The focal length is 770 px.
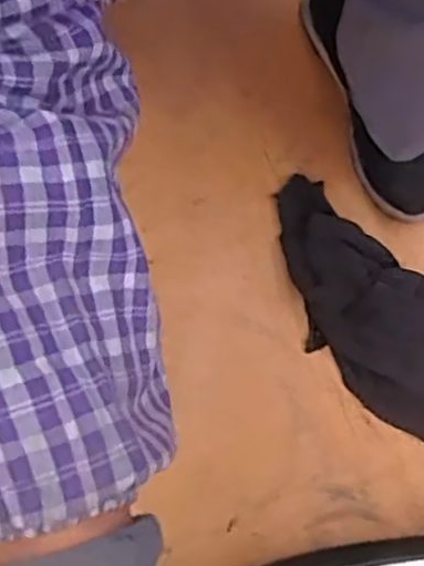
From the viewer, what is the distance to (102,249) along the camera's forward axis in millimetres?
284

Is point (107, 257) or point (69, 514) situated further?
point (107, 257)

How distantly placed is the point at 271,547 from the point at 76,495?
16.78 inches

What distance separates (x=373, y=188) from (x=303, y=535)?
0.31 metres

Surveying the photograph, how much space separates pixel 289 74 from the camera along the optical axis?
29.38 inches

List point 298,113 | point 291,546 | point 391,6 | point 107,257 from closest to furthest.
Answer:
point 107,257 → point 391,6 → point 291,546 → point 298,113

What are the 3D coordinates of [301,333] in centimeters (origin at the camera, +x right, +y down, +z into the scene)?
(8.1, 4.4, 69.7)

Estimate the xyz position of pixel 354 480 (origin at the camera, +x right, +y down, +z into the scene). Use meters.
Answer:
(0.122, 0.165, 0.678)

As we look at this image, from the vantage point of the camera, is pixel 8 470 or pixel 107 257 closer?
pixel 8 470

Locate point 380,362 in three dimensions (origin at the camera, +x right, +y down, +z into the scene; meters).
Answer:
(0.151, 0.070, 0.697)

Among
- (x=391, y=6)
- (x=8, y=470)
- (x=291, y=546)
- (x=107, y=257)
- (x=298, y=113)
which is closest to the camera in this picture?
(x=8, y=470)

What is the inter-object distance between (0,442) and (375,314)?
19.27 inches

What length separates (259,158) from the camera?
72.2 centimetres

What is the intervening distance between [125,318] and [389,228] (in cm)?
49.4

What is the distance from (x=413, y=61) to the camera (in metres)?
0.60

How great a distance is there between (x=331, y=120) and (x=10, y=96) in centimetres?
50.8

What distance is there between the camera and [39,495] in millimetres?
258

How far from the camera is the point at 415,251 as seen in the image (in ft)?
2.46

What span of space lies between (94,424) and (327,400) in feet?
1.47

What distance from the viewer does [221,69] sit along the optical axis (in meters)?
0.74

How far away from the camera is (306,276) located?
26.68 inches

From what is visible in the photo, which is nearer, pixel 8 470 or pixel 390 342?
pixel 8 470

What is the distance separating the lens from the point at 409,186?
0.73 metres
